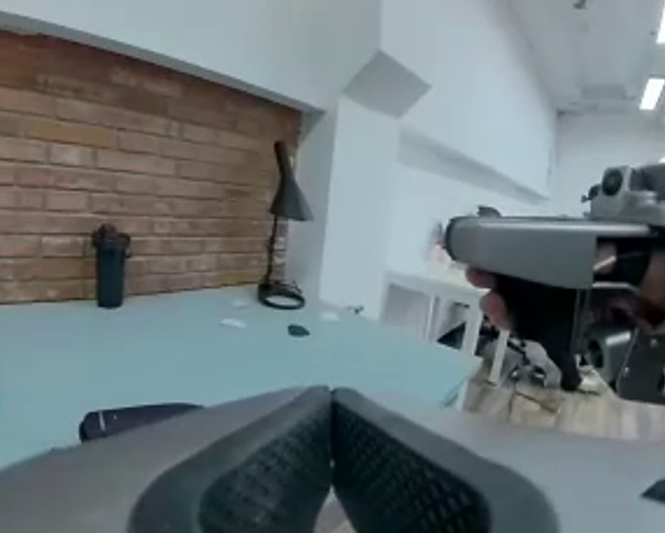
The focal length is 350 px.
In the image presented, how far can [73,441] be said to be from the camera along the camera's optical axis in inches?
15.05

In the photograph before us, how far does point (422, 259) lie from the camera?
7.297 ft

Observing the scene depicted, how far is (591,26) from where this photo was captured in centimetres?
234.3

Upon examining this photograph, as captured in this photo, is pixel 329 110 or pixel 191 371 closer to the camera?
pixel 191 371

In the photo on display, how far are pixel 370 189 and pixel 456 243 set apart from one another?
1.200 m

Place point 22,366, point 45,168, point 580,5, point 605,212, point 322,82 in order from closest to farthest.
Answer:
point 605,212
point 22,366
point 45,168
point 322,82
point 580,5

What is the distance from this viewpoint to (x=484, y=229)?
170 millimetres

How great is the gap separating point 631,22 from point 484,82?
1.725 metres

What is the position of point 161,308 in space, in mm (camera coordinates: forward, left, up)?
(888, 455, -121)

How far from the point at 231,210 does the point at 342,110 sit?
52.3cm

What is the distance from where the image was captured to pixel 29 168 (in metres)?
0.650

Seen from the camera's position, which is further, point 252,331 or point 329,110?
point 329,110

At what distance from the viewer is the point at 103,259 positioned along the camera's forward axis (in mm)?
779

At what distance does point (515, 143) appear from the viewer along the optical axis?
297.7 centimetres

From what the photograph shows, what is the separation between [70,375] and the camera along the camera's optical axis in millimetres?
513

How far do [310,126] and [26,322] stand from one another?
1.057 meters

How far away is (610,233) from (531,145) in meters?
4.113

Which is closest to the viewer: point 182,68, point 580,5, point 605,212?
point 605,212

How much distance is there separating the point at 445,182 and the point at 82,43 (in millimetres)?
2210

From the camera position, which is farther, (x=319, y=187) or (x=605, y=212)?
(x=319, y=187)

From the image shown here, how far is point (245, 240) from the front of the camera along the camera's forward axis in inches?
46.94

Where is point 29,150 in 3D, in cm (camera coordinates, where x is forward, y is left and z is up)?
(63.7, 72.1, 25.0)

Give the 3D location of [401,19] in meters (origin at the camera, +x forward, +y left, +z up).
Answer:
(1.034, -0.250, 0.863)
